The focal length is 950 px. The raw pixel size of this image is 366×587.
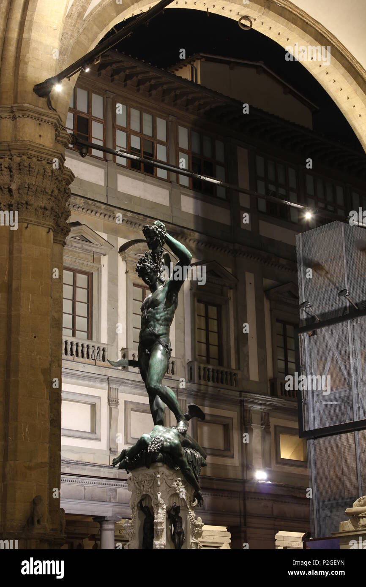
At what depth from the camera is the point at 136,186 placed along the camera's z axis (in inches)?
872

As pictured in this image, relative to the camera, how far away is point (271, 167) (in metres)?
25.2

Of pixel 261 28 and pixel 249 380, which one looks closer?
pixel 261 28

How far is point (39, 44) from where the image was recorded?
10977 millimetres

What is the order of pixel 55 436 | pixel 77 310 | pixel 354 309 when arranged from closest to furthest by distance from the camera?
1. pixel 55 436
2. pixel 354 309
3. pixel 77 310

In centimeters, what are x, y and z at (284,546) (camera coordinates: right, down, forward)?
(240, 600, 2248)

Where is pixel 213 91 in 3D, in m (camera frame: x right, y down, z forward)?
(0.74, -4.93, 23.11)

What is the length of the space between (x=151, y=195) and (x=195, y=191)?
1451mm

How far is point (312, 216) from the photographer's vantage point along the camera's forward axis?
12.1 m

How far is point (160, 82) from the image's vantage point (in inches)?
886

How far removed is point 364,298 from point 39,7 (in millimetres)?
8653

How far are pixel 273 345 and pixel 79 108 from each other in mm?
7512

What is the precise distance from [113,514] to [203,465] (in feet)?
36.2

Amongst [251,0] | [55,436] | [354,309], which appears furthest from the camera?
[354,309]

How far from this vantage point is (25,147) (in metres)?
10.6

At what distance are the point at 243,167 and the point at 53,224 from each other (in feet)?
46.5

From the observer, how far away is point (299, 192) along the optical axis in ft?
83.1

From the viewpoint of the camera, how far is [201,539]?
65.3ft

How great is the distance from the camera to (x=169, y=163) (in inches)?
896

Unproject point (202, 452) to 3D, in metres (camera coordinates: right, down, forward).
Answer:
(0.18, 1.51, 8.97)

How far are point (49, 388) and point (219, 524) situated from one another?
1183 centimetres

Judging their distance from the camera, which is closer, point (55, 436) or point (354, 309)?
point (55, 436)

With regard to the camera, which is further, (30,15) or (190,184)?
(190,184)
